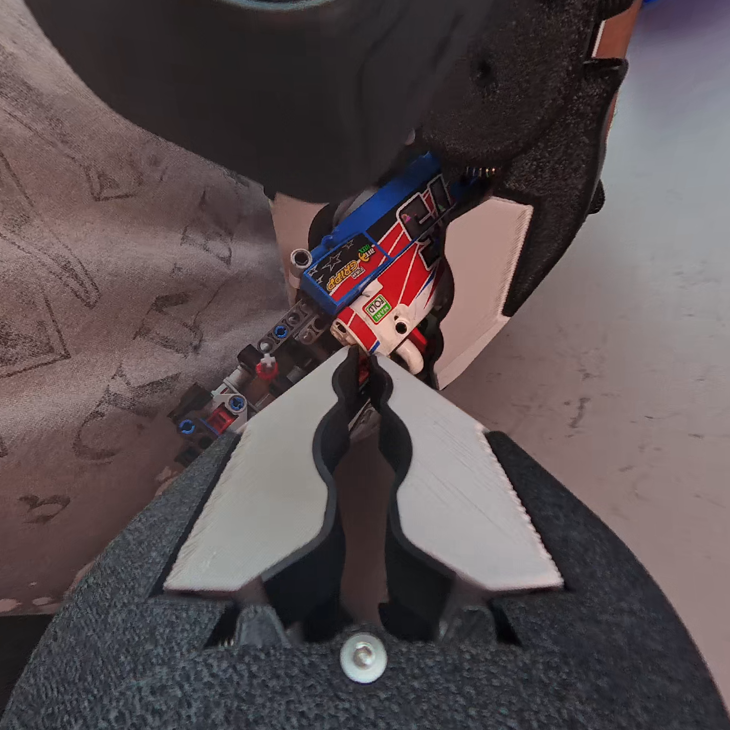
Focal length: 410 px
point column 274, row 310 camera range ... 0.27 metres
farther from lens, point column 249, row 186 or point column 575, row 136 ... point column 249, row 186
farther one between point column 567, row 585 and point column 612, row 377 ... point column 612, row 377
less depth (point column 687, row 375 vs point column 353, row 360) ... point column 353, row 360
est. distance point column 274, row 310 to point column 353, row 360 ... 0.15 metres
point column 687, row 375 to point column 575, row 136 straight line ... 0.12 metres
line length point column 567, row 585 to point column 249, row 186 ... 0.26 metres
